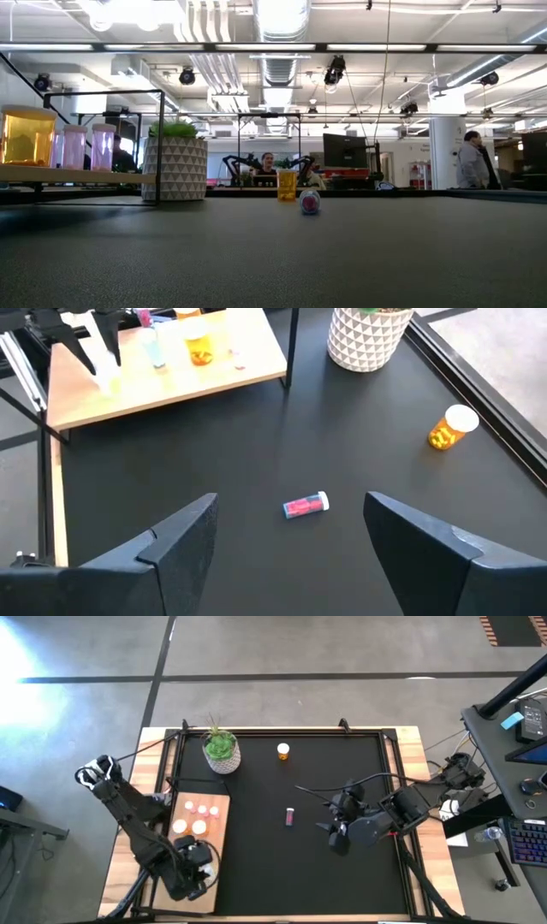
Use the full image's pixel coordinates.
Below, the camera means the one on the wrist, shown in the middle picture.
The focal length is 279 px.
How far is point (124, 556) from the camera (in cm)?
6.1
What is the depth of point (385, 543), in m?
0.091
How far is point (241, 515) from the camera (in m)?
0.409
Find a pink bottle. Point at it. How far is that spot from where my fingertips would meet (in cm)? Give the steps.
Where the fingertips would meet: pixel (298, 508), depth ≈ 10.9 cm
Pink bottle: pixel (305, 507), depth ≈ 39.7 cm
Ahead = object depth - fingertip depth = 39.7 - 10.9 = 28.8 cm
Right of the fingertips ≈ 3.8 cm
Down from the fingertips ≈ 4.7 cm
Total distance = sqrt(ahead^2 + right^2 + down^2) = sqrt(28.8^2 + 3.8^2 + 4.7^2) = 29.4 cm
